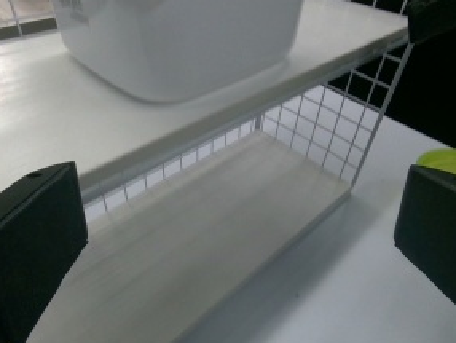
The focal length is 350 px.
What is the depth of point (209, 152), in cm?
45.7
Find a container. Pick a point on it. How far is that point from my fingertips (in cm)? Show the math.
Where the fingertips would meet: pixel (247, 192), depth ≈ 11.2 cm
Container: pixel (171, 47), depth ≈ 14.7 cm
Forward = object depth − fingertip depth = 14.7 − 11.2 = 3.5 cm
Right of the fingertips ≈ -2.9 cm
Down from the fingertips ≈ -6.1 cm
Straight-line distance = √(forward² + right² + down²) = √(3.5² + (-2.9)² + (-6.1)²) = 7.6 cm
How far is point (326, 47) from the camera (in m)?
0.23
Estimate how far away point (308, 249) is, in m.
0.36
